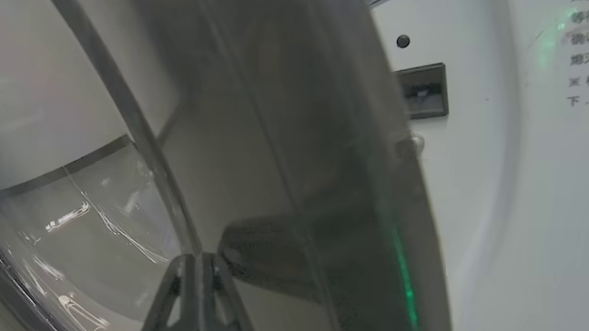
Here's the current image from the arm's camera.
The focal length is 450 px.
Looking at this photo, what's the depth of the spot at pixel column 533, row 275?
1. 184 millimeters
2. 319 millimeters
1.
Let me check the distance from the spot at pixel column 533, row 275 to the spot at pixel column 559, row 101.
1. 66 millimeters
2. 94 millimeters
1.
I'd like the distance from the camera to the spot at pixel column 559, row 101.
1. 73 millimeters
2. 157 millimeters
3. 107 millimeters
2.
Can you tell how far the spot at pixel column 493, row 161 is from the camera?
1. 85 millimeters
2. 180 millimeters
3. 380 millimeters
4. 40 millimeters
2.
